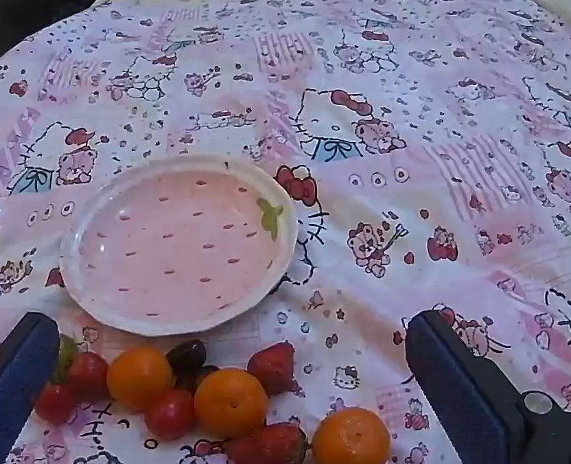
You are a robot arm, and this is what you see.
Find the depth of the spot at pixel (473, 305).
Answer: Around 27.5 centimeters
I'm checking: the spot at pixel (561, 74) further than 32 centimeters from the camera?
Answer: Yes
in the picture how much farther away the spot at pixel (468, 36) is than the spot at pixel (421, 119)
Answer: Around 16.9 centimeters
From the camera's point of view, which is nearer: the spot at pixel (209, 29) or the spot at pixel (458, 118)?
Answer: The spot at pixel (458, 118)
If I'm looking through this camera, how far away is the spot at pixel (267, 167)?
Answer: Around 39.8 centimeters
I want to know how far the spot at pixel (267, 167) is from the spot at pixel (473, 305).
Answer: Around 22.4 centimeters
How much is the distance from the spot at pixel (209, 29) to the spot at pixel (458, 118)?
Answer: Around 46.4 centimeters
